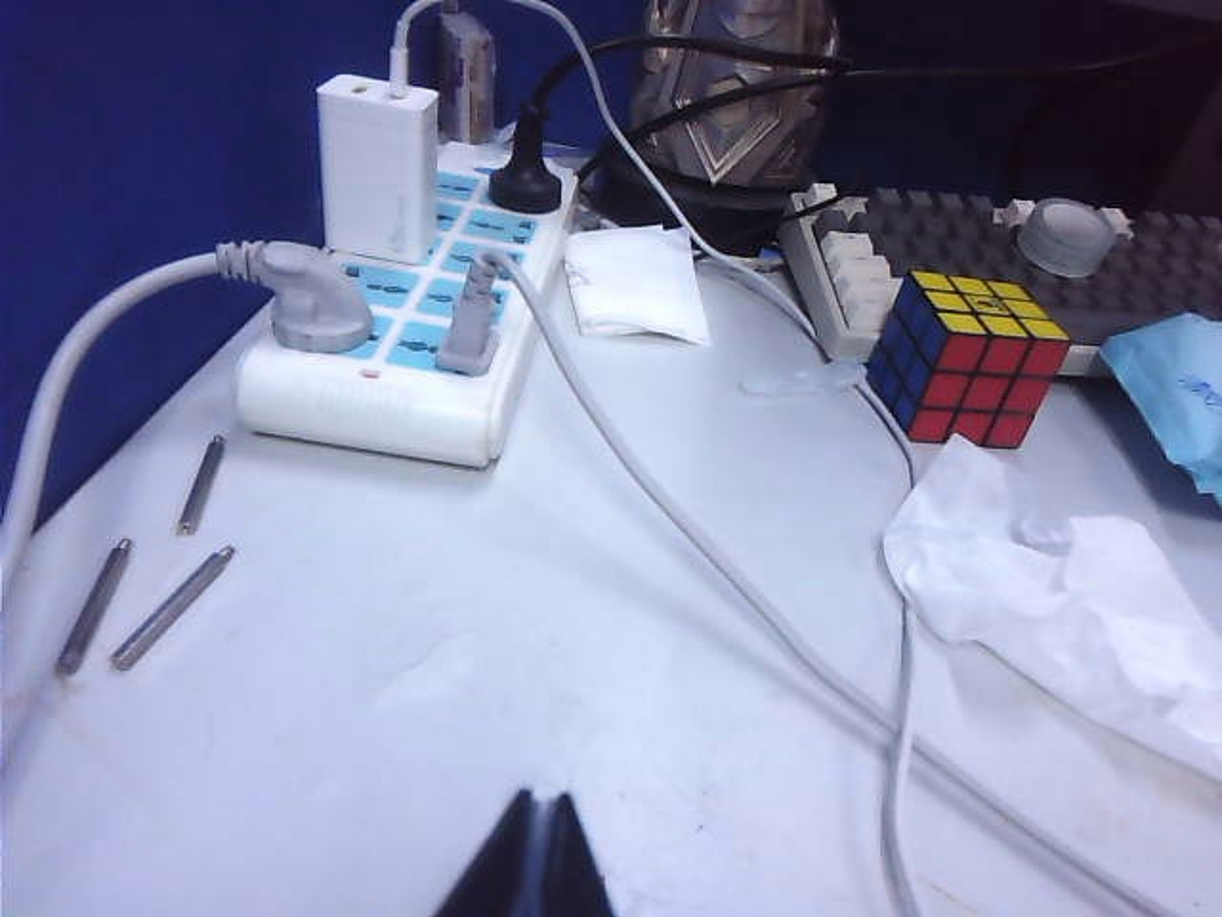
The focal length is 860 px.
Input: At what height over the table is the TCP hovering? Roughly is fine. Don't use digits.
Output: five inches
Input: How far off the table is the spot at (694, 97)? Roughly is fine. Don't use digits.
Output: three inches
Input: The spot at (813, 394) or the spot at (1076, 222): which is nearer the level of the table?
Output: the spot at (813, 394)
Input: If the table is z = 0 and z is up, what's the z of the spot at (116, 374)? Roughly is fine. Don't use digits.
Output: one inch
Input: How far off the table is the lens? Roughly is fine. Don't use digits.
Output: nine inches
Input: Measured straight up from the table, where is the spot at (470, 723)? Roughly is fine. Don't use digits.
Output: zero inches
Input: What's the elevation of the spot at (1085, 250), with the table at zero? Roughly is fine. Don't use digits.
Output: two inches
